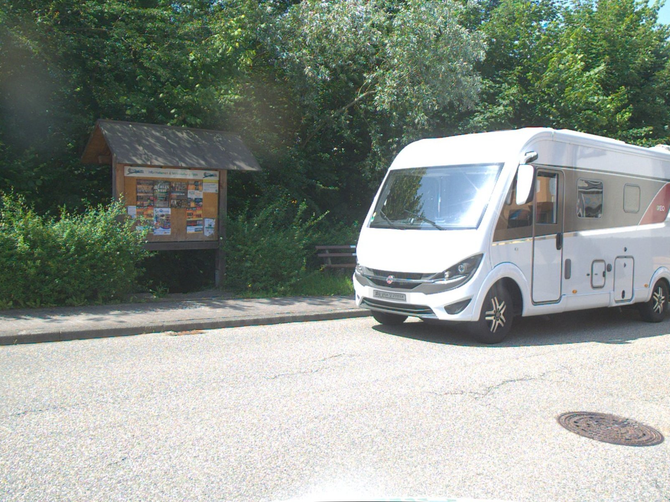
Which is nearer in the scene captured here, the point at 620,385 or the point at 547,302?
the point at 620,385

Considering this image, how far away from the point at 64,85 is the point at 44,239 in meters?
3.79

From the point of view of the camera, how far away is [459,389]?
236 inches

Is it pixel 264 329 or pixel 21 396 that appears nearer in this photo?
pixel 21 396

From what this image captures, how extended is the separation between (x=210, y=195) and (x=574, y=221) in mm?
6145

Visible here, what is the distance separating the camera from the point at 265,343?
26.1ft

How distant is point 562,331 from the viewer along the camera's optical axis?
31.3 ft

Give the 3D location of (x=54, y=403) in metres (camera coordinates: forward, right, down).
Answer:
(5.14, -2.09, 1.08)

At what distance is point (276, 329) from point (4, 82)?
7083 mm

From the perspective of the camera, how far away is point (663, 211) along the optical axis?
1092 cm

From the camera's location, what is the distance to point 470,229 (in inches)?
342

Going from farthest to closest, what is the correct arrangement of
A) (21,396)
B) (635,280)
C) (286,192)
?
(286,192) → (635,280) → (21,396)

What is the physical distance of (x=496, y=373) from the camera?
21.9ft

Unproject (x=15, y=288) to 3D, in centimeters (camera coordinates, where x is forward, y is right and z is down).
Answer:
(888, -409, 46)

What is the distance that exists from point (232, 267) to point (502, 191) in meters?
4.84

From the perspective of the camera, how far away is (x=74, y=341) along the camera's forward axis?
25.5ft

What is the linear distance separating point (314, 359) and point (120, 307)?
146 inches

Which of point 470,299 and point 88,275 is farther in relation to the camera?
point 88,275

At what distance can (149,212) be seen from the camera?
1125 cm

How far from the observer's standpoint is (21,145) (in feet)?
35.3

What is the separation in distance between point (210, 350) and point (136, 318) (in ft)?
5.91

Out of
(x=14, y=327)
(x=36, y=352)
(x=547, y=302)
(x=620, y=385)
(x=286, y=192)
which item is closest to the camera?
(x=620, y=385)

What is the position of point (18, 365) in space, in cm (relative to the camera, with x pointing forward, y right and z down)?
(650, -296, 103)
